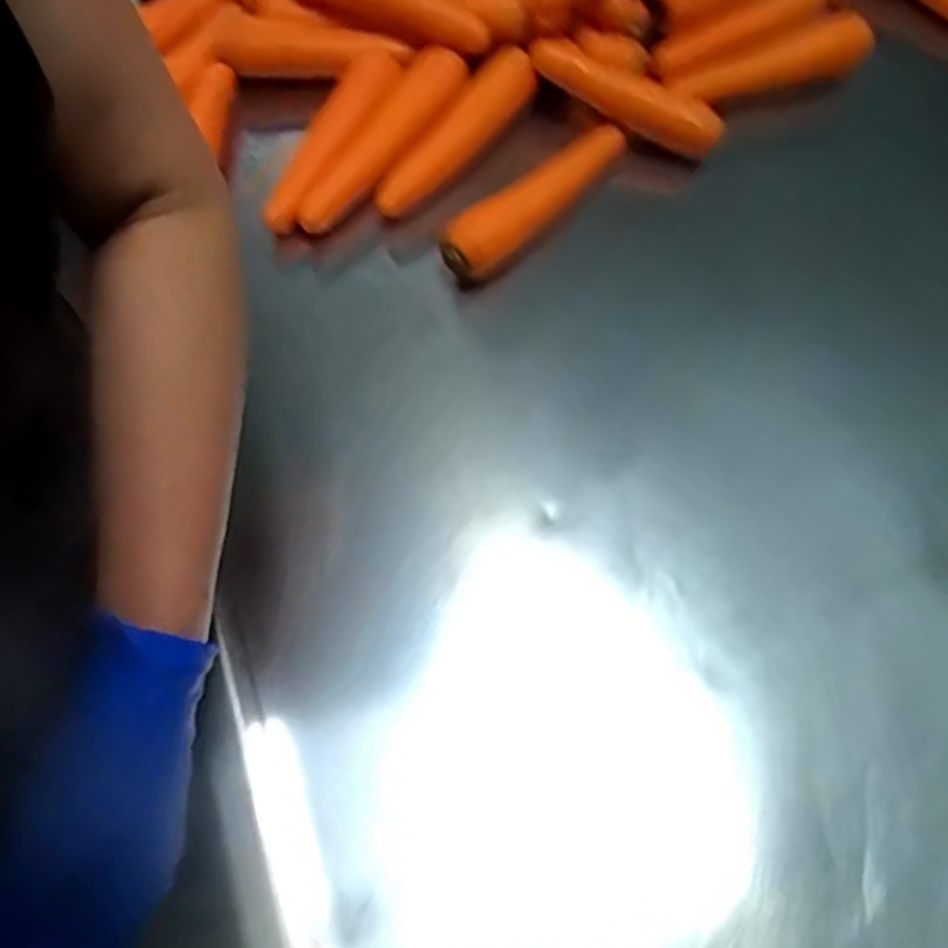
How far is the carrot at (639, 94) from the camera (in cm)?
66.1
